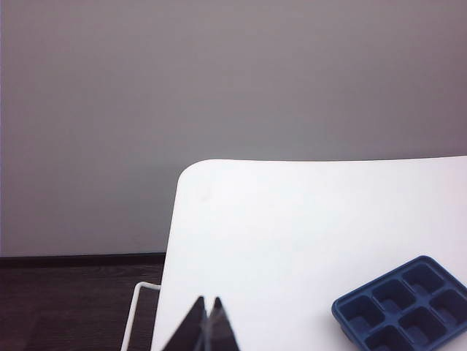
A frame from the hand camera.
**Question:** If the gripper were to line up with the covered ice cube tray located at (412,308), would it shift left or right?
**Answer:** With respect to the fingers, the covered ice cube tray located at (412,308) is located on the right.

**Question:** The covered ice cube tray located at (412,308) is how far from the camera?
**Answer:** Seen from the camera, the covered ice cube tray located at (412,308) lies at a depth of 0.276 m.

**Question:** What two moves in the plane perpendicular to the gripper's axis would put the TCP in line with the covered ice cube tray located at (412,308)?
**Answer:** The alignment correction needed for the covered ice cube tray located at (412,308) in the end effector's frame is 0.152 m right and 0.151 m down.

